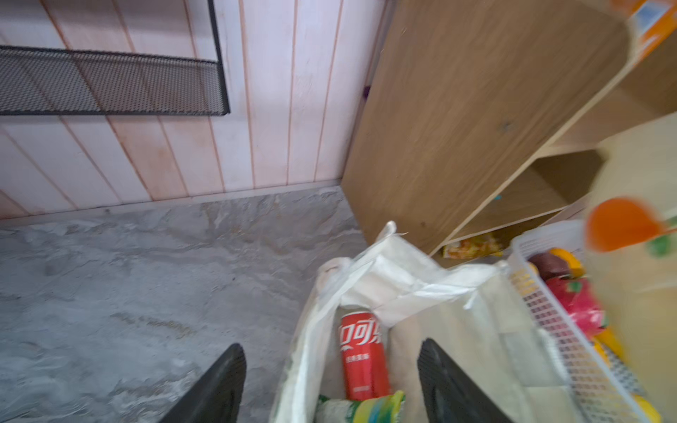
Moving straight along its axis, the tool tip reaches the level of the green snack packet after 9.2 cm.
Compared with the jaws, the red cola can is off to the right.
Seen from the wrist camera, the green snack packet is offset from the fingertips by 4.2 cm right.
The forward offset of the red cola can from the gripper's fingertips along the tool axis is 15.3 cm.
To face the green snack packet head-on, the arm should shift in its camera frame down.
